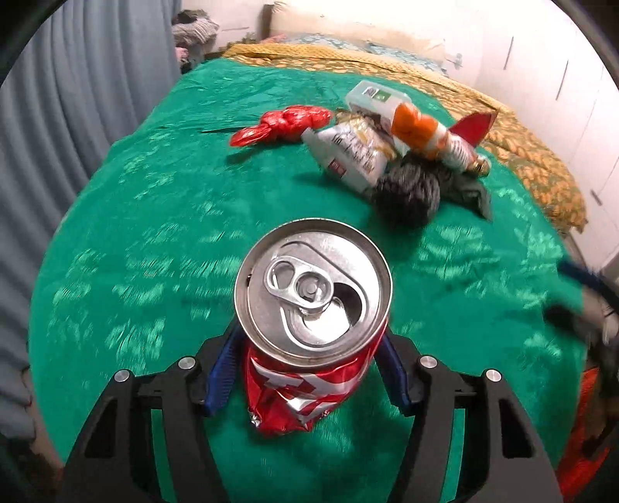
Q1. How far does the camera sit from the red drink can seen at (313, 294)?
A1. About 78 millimeters

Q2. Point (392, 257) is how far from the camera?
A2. About 158 millimeters

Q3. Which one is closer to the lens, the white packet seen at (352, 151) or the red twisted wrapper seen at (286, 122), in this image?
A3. The white packet

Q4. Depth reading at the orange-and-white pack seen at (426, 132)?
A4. About 151 millimeters

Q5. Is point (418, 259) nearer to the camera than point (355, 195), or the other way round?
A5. Point (418, 259)

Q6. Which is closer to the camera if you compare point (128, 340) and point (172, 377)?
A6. Point (172, 377)

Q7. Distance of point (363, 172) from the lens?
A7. About 180 millimeters

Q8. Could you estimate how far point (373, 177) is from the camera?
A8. About 180 millimeters

